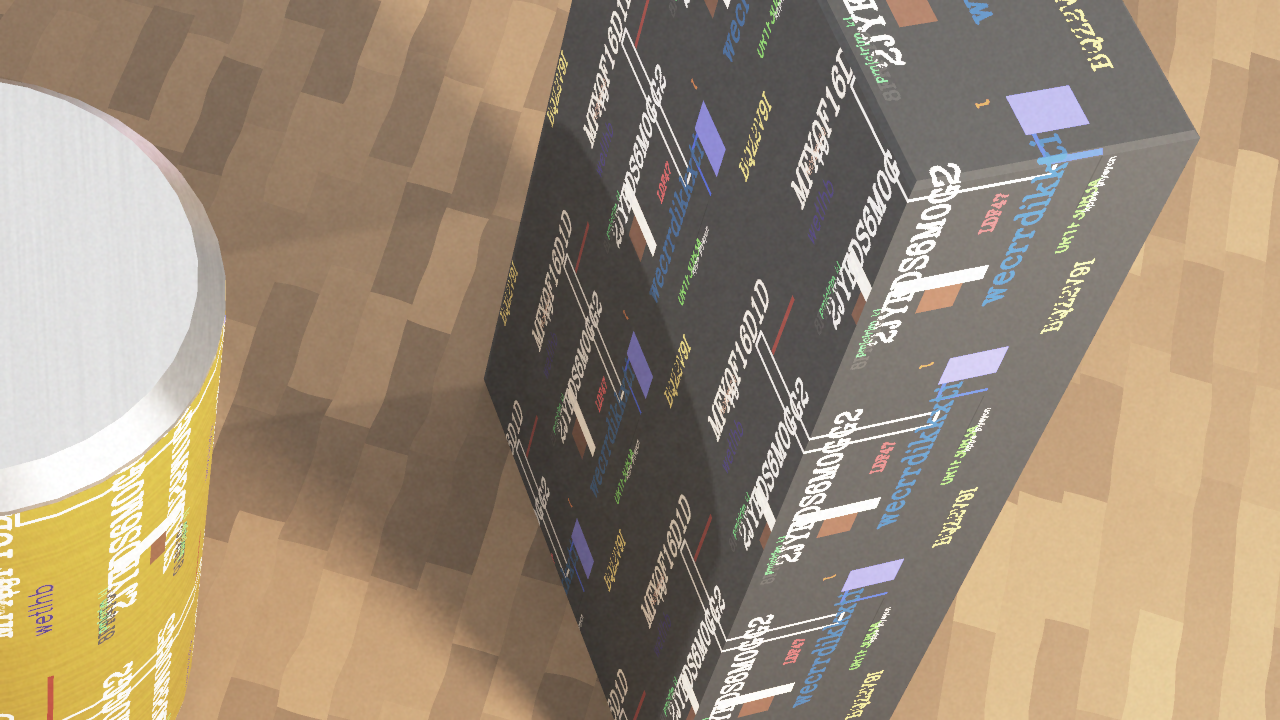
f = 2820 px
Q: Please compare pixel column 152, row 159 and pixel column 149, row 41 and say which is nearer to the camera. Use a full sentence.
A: Comparing pixel column 152, row 159 with pixel column 149, row 41, the nearer to the camera is pixel column 152, row 159.
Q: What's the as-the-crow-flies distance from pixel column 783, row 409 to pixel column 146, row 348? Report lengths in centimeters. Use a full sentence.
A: The distance separating pixel column 783, row 409 and pixel column 146, row 348 is roughly 8.6 cm.
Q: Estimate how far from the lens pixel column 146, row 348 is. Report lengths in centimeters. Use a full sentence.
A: The estimated depth of pixel column 146, row 348 from the camera is 37.7 cm.
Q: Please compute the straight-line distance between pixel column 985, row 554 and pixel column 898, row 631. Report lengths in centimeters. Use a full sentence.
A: A straight line from pixel column 985, row 554 to pixel column 898, row 631 would be 7.7 cm long.
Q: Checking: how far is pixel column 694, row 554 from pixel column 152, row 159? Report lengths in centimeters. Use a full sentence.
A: The distance from pixel column 694, row 554 to pixel column 152, row 159 is 10.1 cm.
